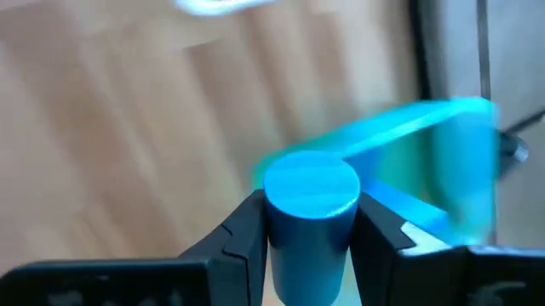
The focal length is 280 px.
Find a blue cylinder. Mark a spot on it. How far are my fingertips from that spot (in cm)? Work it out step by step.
Where the fingertips would meet: pixel (303, 201), depth ≈ 10.9 cm
Blue cylinder: pixel (311, 182), depth ≈ 8.7 cm
Ahead = object depth - fingertip depth = 8.7 - 10.9 = -2.2 cm
Right of the fingertips ≈ 0.0 cm
Down from the fingertips ≈ -1.0 cm
Total distance = sqrt(ahead^2 + right^2 + down^2) = sqrt((-2.2)^2 + 0.0^2 + (-1.0)^2) = 2.4 cm
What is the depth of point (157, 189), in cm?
19.6
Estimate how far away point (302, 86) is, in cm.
21.9
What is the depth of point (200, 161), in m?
0.203
